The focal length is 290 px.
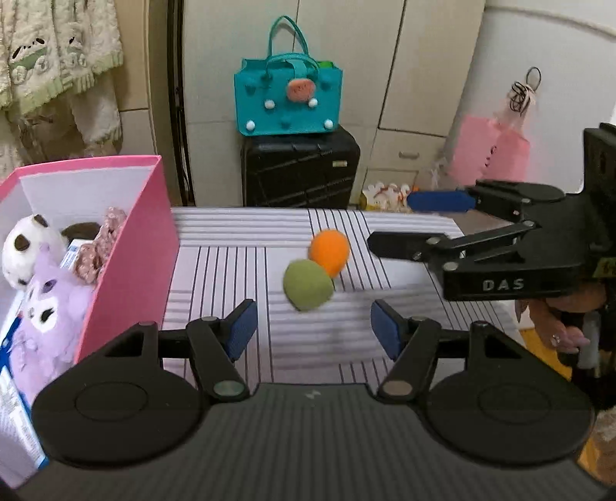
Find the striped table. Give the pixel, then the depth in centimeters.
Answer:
(239, 265), 27.5 centimeters

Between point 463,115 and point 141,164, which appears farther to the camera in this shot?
point 463,115

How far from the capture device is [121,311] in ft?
0.456

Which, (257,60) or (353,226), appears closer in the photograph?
(353,226)

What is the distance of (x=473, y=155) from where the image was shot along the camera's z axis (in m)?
0.818

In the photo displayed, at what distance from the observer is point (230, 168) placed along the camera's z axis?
38.99 inches

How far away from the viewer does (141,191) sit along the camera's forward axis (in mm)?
171

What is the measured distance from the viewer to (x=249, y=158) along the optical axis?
75.1 centimetres

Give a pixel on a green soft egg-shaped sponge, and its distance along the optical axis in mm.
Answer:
(308, 284), 238 mm

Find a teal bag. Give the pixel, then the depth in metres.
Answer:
[288, 100], 0.703 metres

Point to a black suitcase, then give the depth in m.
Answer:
[300,169], 0.801 m

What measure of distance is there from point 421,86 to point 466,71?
0.215 m

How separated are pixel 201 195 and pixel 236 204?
14.5 centimetres

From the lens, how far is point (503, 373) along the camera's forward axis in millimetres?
57

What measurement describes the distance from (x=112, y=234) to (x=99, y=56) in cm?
77.6

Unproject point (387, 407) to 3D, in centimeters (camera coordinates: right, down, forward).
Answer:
(1.6, 3.4, 5.0)

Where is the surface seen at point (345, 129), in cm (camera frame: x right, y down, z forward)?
(11.2, -35.4, 88.0)

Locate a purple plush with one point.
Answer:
(50, 308)

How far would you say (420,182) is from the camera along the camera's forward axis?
45.27 inches

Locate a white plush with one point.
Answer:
[21, 246]

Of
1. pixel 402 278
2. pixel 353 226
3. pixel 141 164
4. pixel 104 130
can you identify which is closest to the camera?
pixel 141 164

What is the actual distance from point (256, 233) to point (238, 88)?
518 millimetres

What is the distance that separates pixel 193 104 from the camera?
79.3 cm
